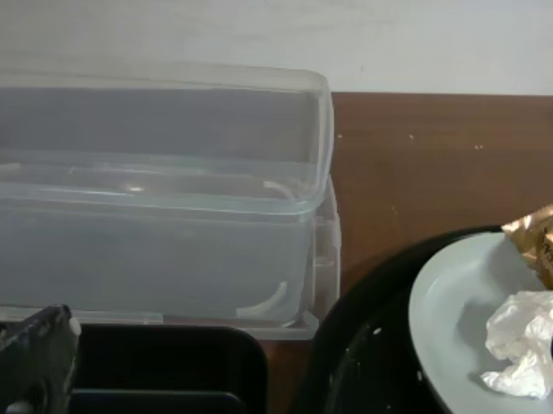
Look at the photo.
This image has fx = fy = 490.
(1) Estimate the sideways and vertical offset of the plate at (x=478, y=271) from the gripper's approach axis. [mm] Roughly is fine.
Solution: right 112 mm and down 152 mm
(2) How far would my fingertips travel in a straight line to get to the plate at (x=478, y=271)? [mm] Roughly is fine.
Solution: 278 mm
